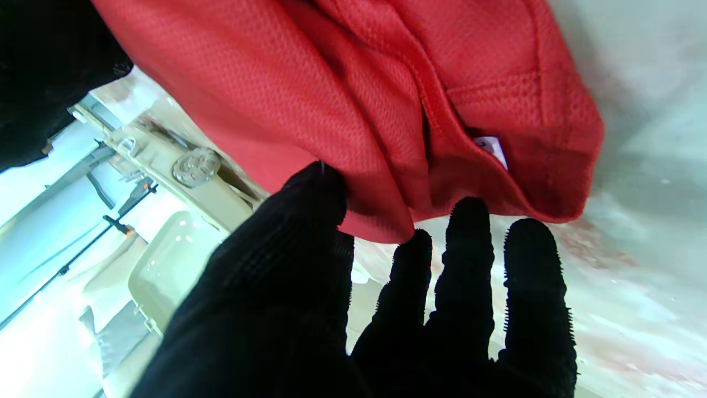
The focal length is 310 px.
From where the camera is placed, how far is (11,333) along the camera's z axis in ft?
2.484

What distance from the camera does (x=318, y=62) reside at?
9.3 cm

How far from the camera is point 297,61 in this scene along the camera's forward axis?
9.1 cm

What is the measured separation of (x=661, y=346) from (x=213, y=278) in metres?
0.220

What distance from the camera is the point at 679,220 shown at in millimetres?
96

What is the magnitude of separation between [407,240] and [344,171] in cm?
4.6

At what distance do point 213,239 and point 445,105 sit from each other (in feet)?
1.926

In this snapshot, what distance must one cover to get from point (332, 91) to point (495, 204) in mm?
79

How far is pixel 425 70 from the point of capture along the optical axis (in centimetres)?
9.6

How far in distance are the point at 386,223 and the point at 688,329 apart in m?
0.147

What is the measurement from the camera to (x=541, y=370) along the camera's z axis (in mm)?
88

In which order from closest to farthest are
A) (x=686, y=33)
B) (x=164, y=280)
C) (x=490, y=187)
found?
(x=686, y=33) → (x=490, y=187) → (x=164, y=280)

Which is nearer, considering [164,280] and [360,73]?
[360,73]

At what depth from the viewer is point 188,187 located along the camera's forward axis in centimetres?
39.3

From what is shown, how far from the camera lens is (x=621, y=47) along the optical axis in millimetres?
72

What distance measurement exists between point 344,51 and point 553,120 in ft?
0.213

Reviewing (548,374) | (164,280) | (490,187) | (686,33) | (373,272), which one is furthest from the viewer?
(164,280)

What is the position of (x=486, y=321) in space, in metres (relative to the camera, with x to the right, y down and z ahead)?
(0.047, 0.043, 0.105)

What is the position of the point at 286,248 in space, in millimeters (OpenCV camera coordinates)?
(-15, 11, 68)

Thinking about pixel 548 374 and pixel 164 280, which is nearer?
pixel 548 374

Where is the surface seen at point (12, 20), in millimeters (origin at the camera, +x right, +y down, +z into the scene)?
(-106, -55, 94)

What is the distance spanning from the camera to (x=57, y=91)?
111mm
